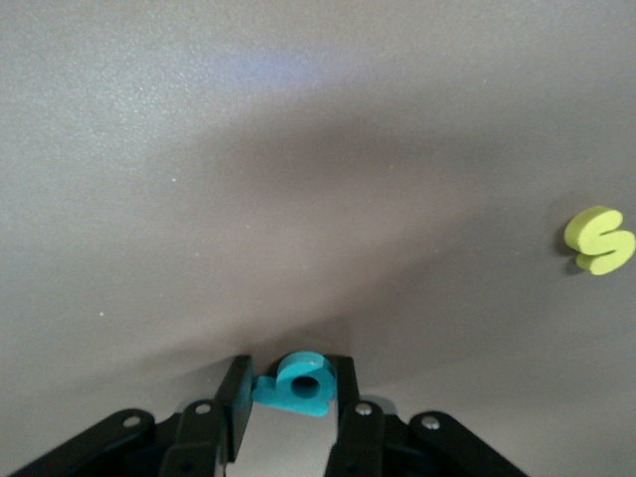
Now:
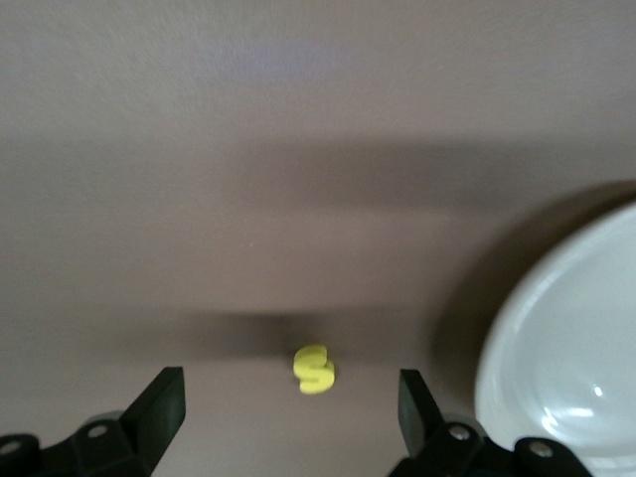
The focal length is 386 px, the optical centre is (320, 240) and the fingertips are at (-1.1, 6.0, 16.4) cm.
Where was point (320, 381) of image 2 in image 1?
[618, 250]
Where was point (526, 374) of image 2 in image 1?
out of view
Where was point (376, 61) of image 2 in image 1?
out of view
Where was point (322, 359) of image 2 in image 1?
[614, 218]
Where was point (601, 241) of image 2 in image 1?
out of view
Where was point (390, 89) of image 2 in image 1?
out of view
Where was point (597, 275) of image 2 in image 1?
out of view
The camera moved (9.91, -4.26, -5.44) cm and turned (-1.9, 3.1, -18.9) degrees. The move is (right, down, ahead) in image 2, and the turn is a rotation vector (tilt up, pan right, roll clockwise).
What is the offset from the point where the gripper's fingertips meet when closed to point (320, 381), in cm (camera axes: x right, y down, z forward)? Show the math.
Match in image 1: (618, 250)
Lens distortion: small
Without the rotation = (618, 250) rotated by (1.9, -3.1, 18.9) degrees = (569, 326)
Disparity in x = 569 − 320 = 249 px
Pixels from centre = 569 − 320 = 249 px
Depth = (focal length × move right − pixels from centre × move ahead) ÷ disparity = (386 × 9.91 − 249 × (-5.44)) ÷ 249 = (3825.26 − (-1354.56)) ÷ 249 = 5179.82 ÷ 249 = 20.8 cm
Right of the camera = (x − centre x) × depth ÷ focal length = (320 − 320) × 20.8 ÷ 386 = 0.0 cm
Down from the camera = (y − centre y) × depth ÷ focal length = (381 − 240) × 20.8 ÷ 386 = 7.6 cm
Offset = (right, down, depth) − fingertips = (0.0, 7.6, 20.8) − (-1.1, 6.0, 16.4) = (1.1, 1.6, 4.4) cm
Between the fingers? no
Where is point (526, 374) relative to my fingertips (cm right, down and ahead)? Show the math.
Match in image 1: out of view, so can't triangulate
Depth by eye ≈ 20.3 cm
Right of the camera = (x − centre x) × depth ÷ focal length = (526 − 320) × 20.3 ÷ 386 = 10.8 cm
Down from the camera = (y − centre y) × depth ÷ focal length = (374 − 240) × 20.3 ÷ 386 = 7.0 cm
Offset = (right, down, depth) − fingertips = (10.8, 7.0, 20.3) − (-1.1, 6.0, 16.4) = (11.9, 1.0, 3.9) cm
Between the fingers? no
